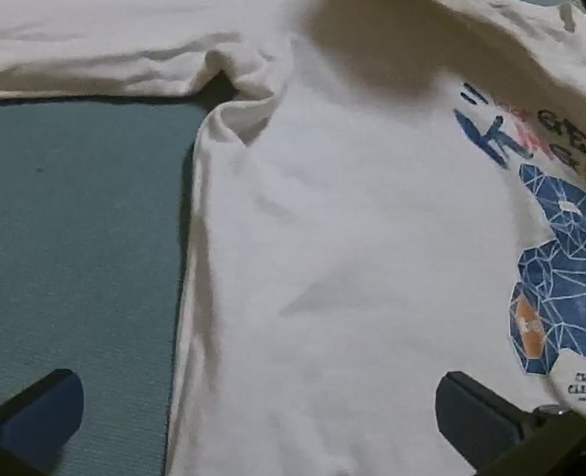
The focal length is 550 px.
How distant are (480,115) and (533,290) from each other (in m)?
0.105

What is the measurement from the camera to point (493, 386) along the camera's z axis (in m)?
0.210

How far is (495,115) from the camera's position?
0.965ft

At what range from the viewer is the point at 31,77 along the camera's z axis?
20.6 centimetres

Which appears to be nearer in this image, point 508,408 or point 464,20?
point 508,408

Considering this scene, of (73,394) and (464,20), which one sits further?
(464,20)

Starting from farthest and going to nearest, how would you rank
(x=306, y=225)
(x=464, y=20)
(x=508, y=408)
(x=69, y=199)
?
1. (x=464, y=20)
2. (x=306, y=225)
3. (x=69, y=199)
4. (x=508, y=408)

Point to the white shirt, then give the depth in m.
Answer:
(340, 229), 0.222 m

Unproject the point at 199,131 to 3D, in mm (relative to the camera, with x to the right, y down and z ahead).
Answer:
(-38, -43, 219)

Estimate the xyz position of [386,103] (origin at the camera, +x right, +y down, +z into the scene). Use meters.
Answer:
(0.048, -0.068, 0.268)

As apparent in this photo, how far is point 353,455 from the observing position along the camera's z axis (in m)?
0.179

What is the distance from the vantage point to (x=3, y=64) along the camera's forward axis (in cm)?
20.2

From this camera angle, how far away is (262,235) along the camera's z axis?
0.206 meters

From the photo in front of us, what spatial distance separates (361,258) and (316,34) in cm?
12.8

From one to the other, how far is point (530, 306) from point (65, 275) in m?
0.200

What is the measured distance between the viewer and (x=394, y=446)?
0.608 feet

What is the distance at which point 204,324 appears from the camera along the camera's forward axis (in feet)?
0.595

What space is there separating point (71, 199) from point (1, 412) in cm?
10.9
